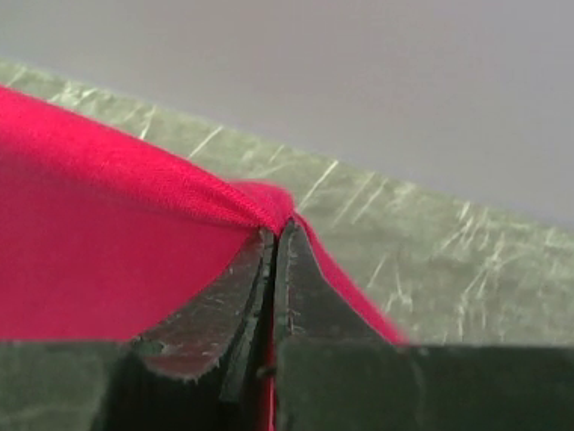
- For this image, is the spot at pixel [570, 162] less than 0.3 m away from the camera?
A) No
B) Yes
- A
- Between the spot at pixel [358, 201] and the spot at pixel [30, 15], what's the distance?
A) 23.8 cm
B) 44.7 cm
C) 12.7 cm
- B
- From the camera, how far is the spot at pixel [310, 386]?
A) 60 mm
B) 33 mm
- B
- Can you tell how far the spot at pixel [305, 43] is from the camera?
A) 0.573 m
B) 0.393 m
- A
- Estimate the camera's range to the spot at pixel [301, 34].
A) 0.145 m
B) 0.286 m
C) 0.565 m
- C
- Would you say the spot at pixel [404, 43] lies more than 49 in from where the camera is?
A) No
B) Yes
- A
